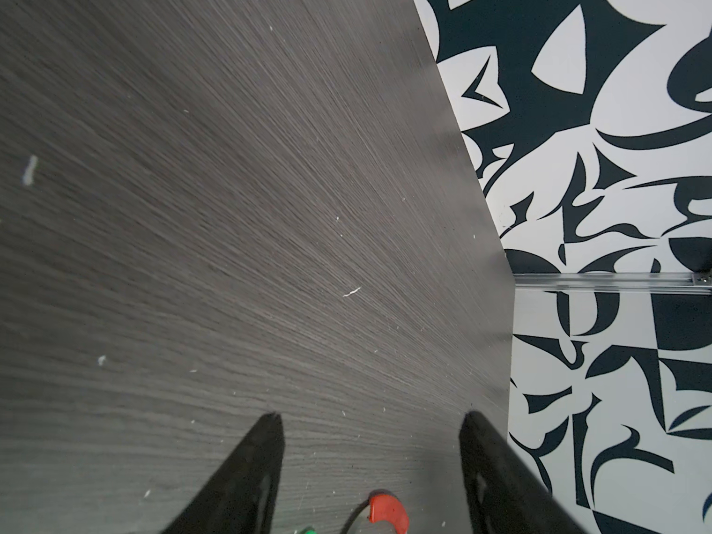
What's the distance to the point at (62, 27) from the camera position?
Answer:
Approximately 11.7 cm.
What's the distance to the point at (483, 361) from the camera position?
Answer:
Approximately 57.5 cm.
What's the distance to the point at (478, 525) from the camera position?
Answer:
Approximately 8.3 cm.
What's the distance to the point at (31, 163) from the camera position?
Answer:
Approximately 11.1 cm.
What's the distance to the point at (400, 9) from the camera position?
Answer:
Approximately 33.7 cm.
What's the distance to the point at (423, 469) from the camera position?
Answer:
Approximately 35.8 cm.
